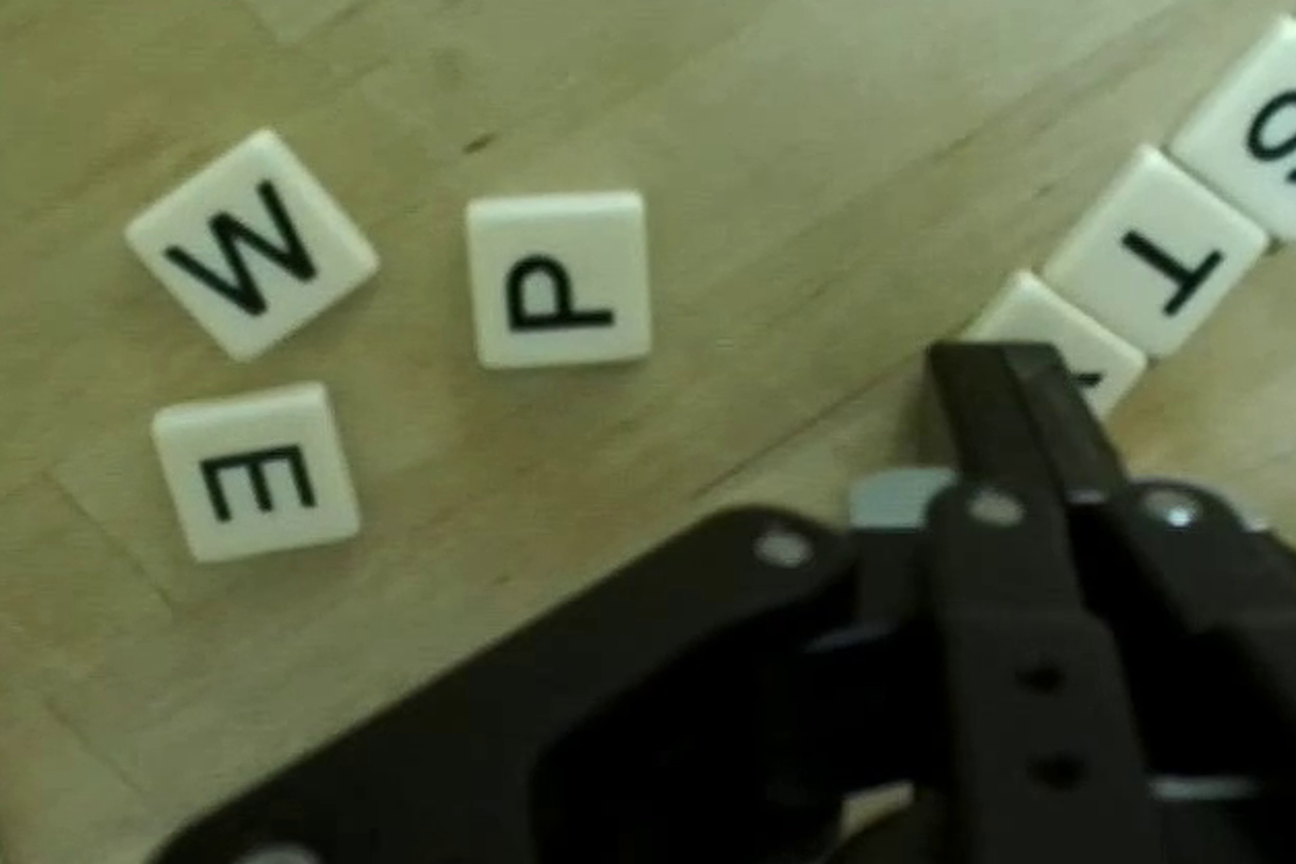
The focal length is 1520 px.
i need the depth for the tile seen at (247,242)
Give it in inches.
6.1 in.
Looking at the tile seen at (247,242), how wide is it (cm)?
2.0 cm.
